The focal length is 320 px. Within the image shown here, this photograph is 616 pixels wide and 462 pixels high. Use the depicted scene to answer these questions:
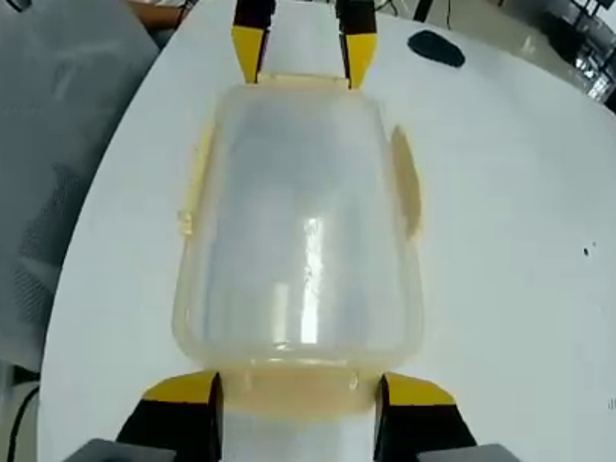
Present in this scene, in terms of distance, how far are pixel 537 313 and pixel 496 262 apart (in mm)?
76

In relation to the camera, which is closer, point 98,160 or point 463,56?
point 98,160

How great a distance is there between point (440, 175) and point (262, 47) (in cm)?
22.9

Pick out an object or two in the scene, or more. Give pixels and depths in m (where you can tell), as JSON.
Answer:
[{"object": "side latch", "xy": [406, 180]}, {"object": "black mouse", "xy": [434, 47], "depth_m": 0.439}]

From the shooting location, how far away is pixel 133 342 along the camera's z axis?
20.6 centimetres

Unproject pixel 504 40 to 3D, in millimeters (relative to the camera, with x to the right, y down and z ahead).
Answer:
(2044, -1917, 2387)

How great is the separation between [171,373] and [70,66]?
1.099 feet

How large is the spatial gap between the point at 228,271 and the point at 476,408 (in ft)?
0.76

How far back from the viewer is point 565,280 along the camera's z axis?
0.932ft

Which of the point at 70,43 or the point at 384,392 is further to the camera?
the point at 70,43

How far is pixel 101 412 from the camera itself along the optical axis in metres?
0.17

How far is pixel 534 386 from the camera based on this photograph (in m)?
0.23

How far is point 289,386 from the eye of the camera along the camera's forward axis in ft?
0.37

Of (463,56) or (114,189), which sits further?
(463,56)

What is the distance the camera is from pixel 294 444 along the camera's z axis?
191 millimetres

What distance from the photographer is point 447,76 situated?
0.43 metres

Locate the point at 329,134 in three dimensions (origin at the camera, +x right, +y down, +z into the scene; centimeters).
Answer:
(1.6, -7.2, 23.1)

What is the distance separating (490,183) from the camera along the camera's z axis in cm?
33.0
